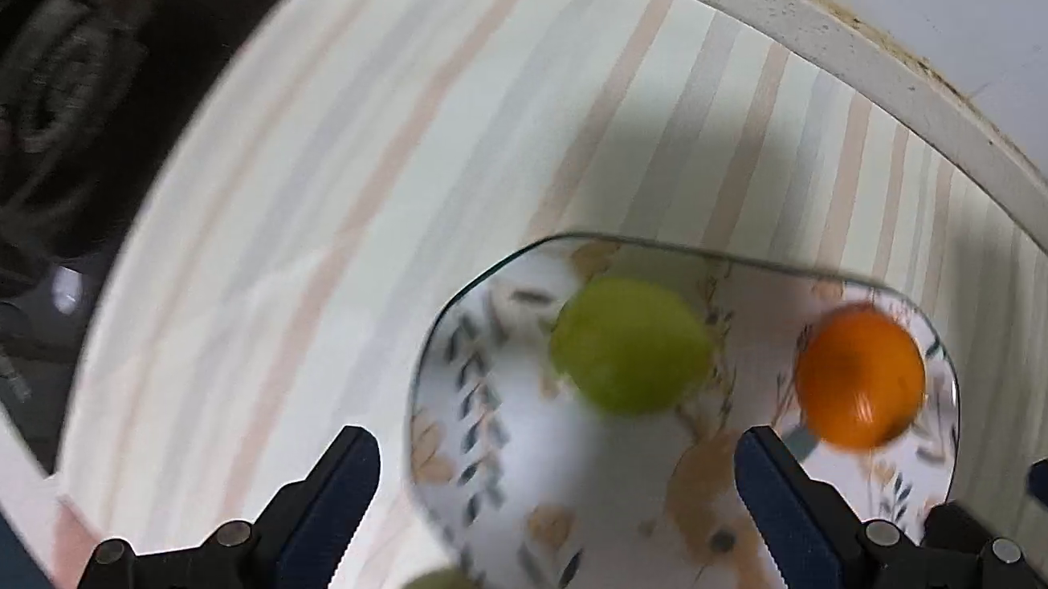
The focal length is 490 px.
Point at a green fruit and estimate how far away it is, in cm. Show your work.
Position in the image: (629, 343)
Edges: (578, 293), (682, 396)
Size in pixels = √((682 - 578)² + (396 - 293)²) = 146 px
Actual size ≈ 5.2 cm
Depth = focal length · actual size / size in pixels = 490 · 5.2 / 146 = 17.5 cm
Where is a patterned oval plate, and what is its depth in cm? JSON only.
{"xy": [566, 506], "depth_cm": 19.4}
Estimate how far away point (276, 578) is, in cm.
6.1
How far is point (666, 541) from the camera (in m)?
0.192
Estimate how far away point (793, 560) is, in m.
0.078
